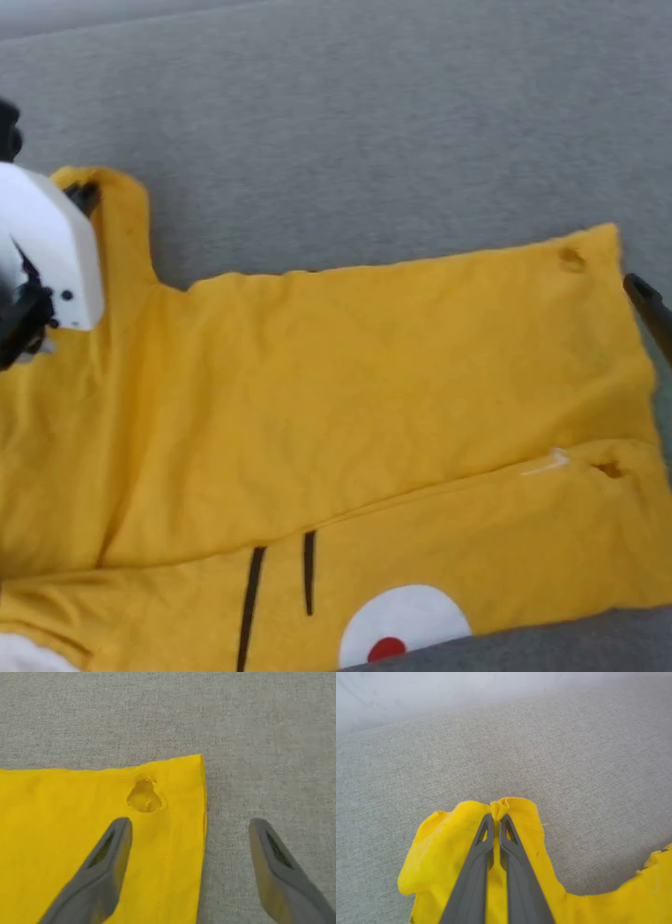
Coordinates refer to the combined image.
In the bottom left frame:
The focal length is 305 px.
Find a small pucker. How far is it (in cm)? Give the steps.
Pixel: (144, 796)
Opposite edges: (139, 811), (154, 782)
Apparent size = √((154 - 139)² + (811 - 782)²) = 33 px
Actual size ≈ 1.7 cm
Depth = focal length · actual size / apparent size = 305 · 1.7 / 33 = 15.7 cm
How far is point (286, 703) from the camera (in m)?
0.189
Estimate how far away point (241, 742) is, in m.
0.179
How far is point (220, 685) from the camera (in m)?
0.205
